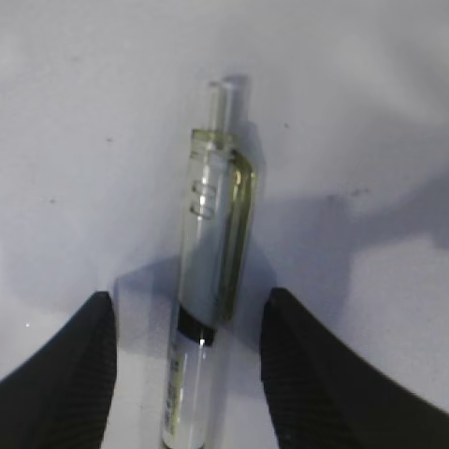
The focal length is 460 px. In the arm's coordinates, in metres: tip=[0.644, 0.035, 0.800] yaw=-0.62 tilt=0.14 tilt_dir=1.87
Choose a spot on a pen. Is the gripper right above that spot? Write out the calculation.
Pen: at (207, 282)
Spot straight below the gripper: (185, 302)
Gap right in the image ≈ 0.005 m
Gap up in the image ≈ 0.011 m
Image right, in the arm's axes = (cos(yaw), sin(yaw)) = (cos(-0.62), sin(-0.62)) = (0.814, -0.581)
Image up, in the arm's axes = (-sin(yaw), cos(yaw)) = (0.581, 0.814)
Move = gap right × image right + gap up × image up = 0.005 × (0.814, -0.581) + 0.011 × (0.581, 0.814) = (0.010, 0.006) m
New position = tip + move = (0.644, 0.035) + (0.010, 0.006) = (0.654, 0.041) m
Length of the move = √(0.010² + 0.006²) = 0.012 m
Lined up (within 0.02 m)? 0.012 < 0.02, so yes
